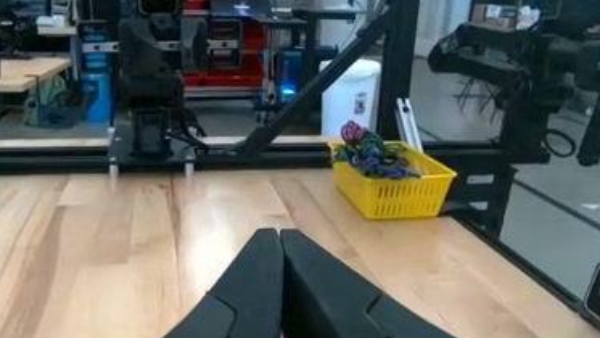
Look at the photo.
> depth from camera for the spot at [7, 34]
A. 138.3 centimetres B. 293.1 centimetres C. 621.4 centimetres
B
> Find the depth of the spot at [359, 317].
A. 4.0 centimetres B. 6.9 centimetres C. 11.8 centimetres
B
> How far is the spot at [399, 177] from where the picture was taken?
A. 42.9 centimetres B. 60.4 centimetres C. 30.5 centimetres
B
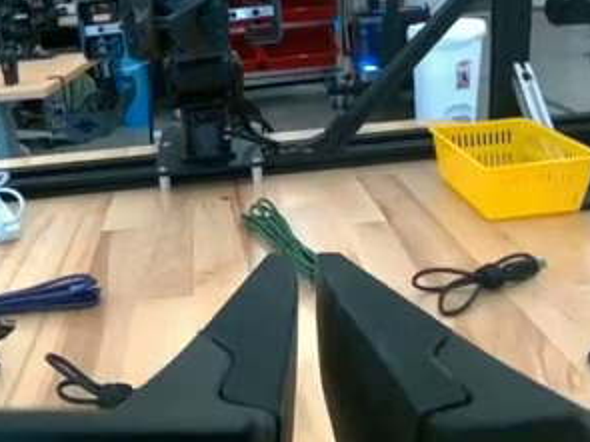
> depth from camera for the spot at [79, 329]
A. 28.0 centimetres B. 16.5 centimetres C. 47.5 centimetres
C
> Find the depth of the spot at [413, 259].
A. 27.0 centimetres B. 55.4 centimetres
B
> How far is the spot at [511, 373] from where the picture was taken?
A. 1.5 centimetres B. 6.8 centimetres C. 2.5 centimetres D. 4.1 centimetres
B
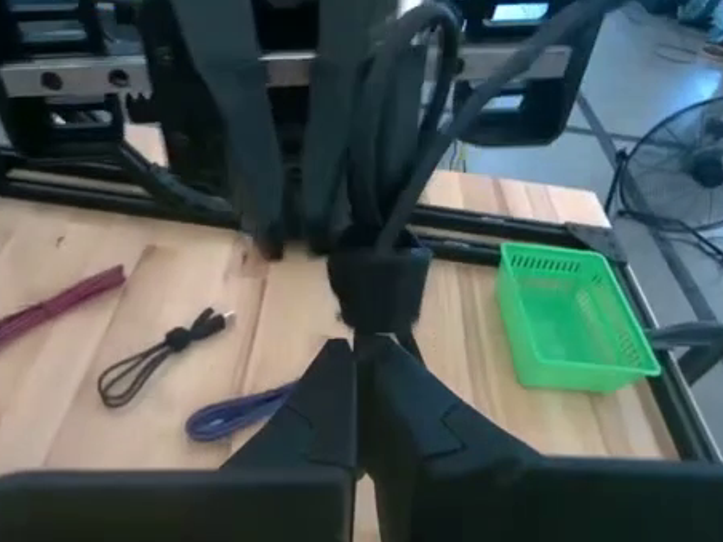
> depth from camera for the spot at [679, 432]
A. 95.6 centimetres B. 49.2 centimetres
B
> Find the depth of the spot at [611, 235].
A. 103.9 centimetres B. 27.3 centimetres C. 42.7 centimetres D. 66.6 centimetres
D
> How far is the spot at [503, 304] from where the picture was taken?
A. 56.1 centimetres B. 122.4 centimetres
A
